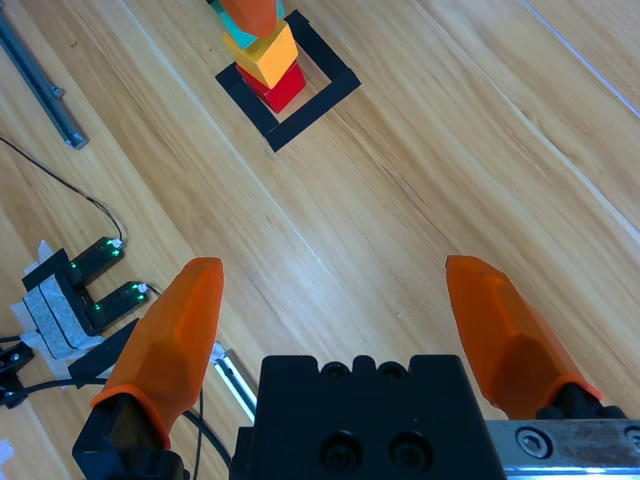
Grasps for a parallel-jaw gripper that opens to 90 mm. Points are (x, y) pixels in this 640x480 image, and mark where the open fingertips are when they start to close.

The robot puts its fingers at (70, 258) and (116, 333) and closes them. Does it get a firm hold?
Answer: Yes

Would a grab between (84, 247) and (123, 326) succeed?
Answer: Yes

